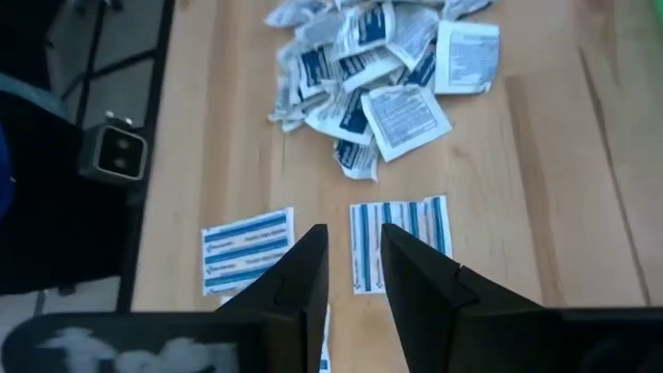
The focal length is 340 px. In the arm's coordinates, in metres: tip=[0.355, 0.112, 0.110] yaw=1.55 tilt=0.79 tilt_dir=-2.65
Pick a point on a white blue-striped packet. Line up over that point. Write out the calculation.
White blue-striped packet: at (420, 217)
Where the gripper would land: (432, 269)
Gap right in the picture: about -0.004 m
Gap up in the picture: about 0.033 m
Picture right, in the arm's axes = (cos(yaw), sin(yaw)) = (cos(1.55), sin(1.55)) = (0.021, 1.000)
Picture up, in the arm's axes = (-sin(yaw), cos(yaw)) = (-1.000, 0.021)
Move = gap right * picture right + gap up * picture up = -0.004 * (0.021, 1.000) + 0.033 * (-1.000, 0.021) = (-0.033, -0.003) m
New position = tip + move = (0.355, 0.112) + (-0.033, -0.003) = (0.322, 0.109) m
Distance to move = sqrt((-0.033)^2 + (-0.003)^2) = 0.033 m
Lined up already (within 0.02 m)? 0.033 >= 0.02, so no
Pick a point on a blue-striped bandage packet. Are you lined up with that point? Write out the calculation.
Blue-striped bandage packet: at (244, 245)
Where the gripper would land: (432, 269)
Gap right in the picture: about -0.139 m
Gap up in the picture: about 0.021 m
Picture right, in the arm's axes = (cos(yaw), sin(yaw)) = (cos(1.55), sin(1.55)) = (0.021, 1.000)
Picture up, in the arm's axes = (-sin(yaw), cos(yaw)) = (-1.000, 0.021)
Move = gap right * picture right + gap up * picture up = -0.139 * (0.021, 1.000) + 0.021 * (-1.000, 0.021) = (-0.024, -0.139) m
New position = tip + move = (0.355, 0.112) + (-0.024, -0.139) = (0.331, -0.027) m
Distance to move = sqrt((-0.024)^2 + (-0.139)^2) = 0.141 m
Lined up (within 0.02 m)? 0.141 >= 0.02, so no
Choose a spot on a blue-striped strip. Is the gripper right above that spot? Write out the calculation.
Blue-striped strip: at (277, 244)
Where the gripper would land: (432, 269)
Gap right in the picture: about -0.110 m
Gap up in the picture: about 0.021 m
Picture right, in the arm's axes = (cos(yaw), sin(yaw)) = (cos(1.55), sin(1.55)) = (0.021, 1.000)
Picture up, in the arm's axes = (-sin(yaw), cos(yaw)) = (-1.000, 0.021)
Move = gap right * picture right + gap up * picture up = -0.110 * (0.021, 1.000) + 0.021 * (-1.000, 0.021) = (-0.023, -0.110) m
New position = tip + move = (0.355, 0.112) + (-0.023, -0.110) = (0.332, 0.002) m
Distance to move = sqrt((-0.023)^2 + (-0.110)^2) = 0.112 m
Lined up (within 0.02 m)? 0.112 >= 0.02, so no
